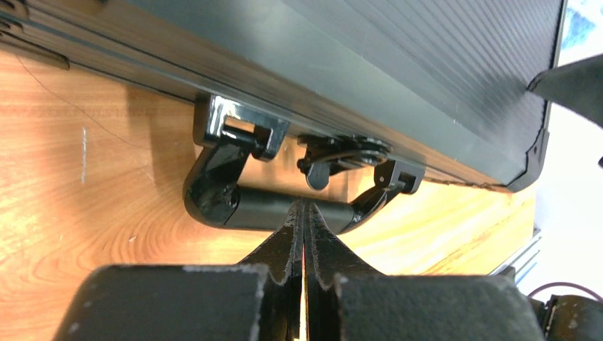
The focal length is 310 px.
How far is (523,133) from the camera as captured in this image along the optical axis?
18.9cm

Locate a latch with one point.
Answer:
[343,152]

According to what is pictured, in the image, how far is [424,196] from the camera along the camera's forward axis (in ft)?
1.035

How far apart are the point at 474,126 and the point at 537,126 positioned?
0.111m

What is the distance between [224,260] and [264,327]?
0.504 feet

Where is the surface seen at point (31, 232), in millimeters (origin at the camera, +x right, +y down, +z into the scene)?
(-108, 23, 119)

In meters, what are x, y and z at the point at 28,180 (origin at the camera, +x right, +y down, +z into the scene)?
(-0.107, 0.003, 0.117)

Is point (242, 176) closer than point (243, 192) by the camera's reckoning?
No

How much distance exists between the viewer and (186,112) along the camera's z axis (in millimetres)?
153

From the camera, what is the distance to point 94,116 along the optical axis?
0.421 ft

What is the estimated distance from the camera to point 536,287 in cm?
67.3

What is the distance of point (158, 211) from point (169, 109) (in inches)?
1.95

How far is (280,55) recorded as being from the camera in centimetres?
7.4

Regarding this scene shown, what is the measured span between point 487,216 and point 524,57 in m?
0.318

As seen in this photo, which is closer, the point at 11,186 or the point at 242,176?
the point at 11,186

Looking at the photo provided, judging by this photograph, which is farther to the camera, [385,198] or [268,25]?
[385,198]

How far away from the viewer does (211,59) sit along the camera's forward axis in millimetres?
75

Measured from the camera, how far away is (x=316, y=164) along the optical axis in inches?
6.40
